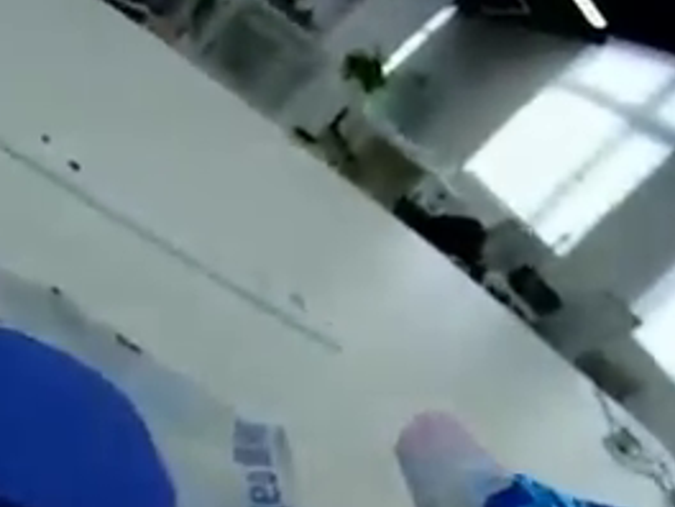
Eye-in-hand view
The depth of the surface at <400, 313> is 0.566 m.
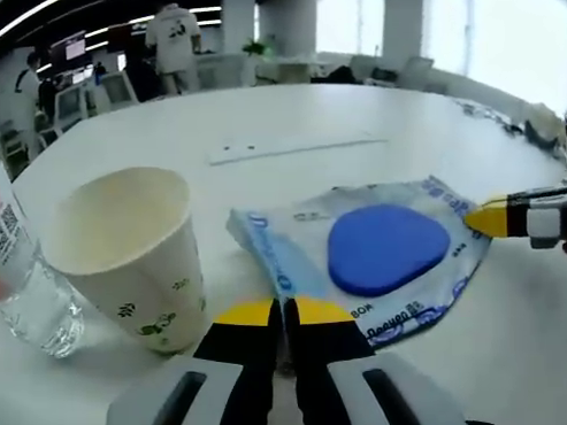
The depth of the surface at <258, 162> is 0.287 m.
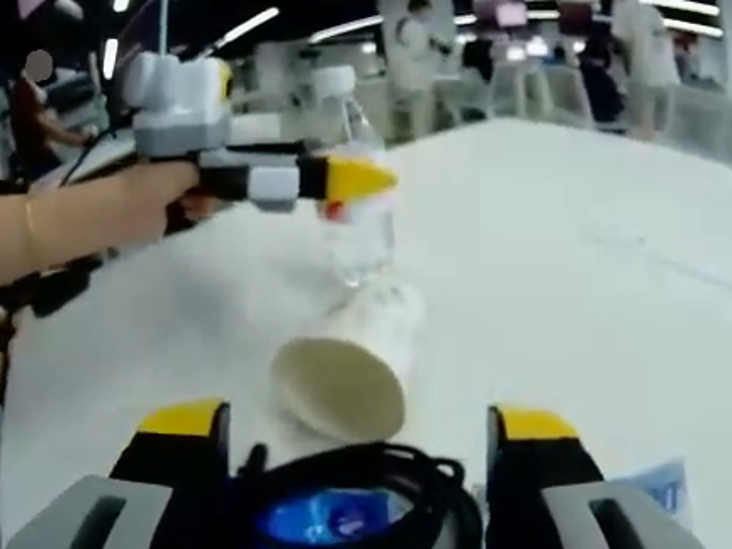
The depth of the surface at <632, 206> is 0.366 m.
